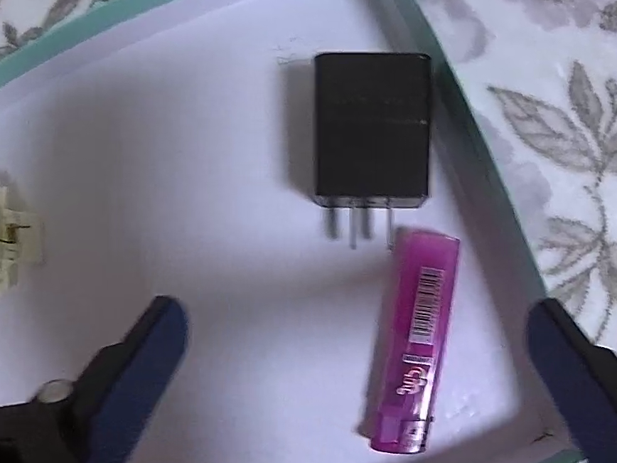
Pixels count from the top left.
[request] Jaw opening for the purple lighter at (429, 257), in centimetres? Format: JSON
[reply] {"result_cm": 1.9}
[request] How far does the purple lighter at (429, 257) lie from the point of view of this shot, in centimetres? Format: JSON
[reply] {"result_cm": 14.9}
